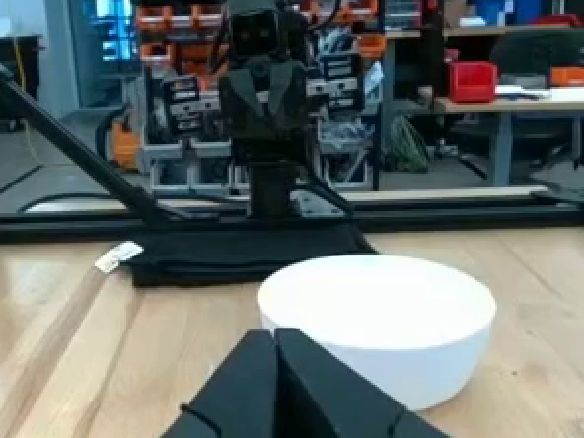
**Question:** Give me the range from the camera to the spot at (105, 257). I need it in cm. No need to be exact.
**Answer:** 68 cm

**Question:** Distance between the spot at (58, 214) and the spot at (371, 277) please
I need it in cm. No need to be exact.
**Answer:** 46 cm

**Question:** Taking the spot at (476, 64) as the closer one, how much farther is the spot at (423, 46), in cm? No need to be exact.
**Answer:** 46 cm

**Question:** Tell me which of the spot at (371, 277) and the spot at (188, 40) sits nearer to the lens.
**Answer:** the spot at (371, 277)

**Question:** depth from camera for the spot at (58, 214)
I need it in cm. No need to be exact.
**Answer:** 79 cm

